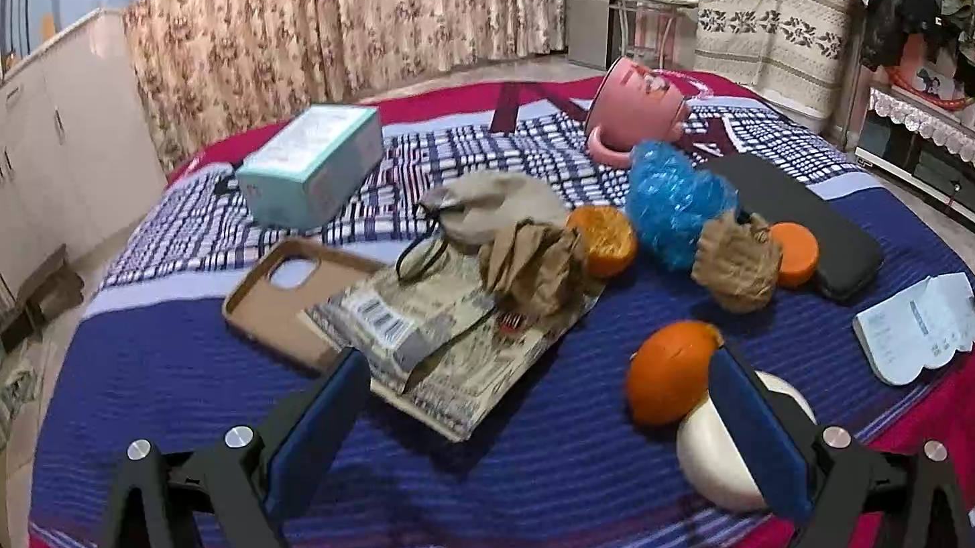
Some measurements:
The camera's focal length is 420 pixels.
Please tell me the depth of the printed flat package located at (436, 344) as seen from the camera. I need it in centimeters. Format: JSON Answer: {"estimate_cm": 16.5}
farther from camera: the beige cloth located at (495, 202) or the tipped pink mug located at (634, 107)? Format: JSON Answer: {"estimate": "tipped pink mug"}
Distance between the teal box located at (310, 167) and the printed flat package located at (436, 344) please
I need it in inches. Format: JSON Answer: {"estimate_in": 6.2}
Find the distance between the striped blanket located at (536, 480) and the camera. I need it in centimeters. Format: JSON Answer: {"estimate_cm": 13.5}
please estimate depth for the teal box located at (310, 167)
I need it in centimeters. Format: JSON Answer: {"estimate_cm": 24.0}
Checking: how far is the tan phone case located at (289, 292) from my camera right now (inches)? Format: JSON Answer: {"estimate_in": 8.3}
